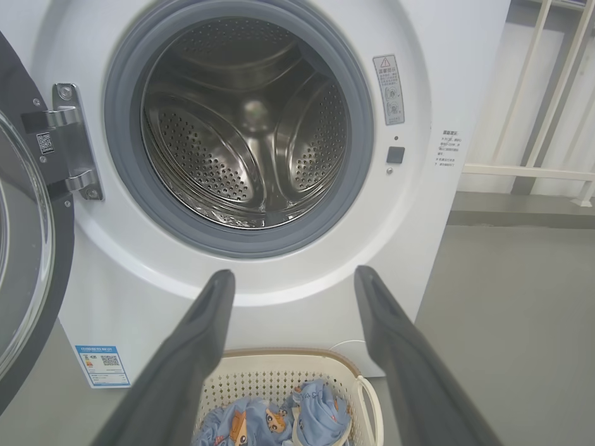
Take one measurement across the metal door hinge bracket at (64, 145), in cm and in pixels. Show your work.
Physical size ≈ 5.5 cm
Opposite edges: (40, 151), (89, 139)
Size in pixels = √((89 - 40)² + (151 - 139)²) = 50 px
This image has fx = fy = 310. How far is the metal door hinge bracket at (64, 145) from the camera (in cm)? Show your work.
Distance from the camera = focal length × physical size / size in pixels = 310 × 5.5 / 50 = 34.1 cm
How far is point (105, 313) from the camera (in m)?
0.455
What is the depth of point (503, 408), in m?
0.558
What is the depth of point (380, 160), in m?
0.412
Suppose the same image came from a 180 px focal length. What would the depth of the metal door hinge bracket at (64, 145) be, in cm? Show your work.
Distance from the camera = focal length × physical size / size in pixels = 180 × 5.5 / 50 = 19.8 cm
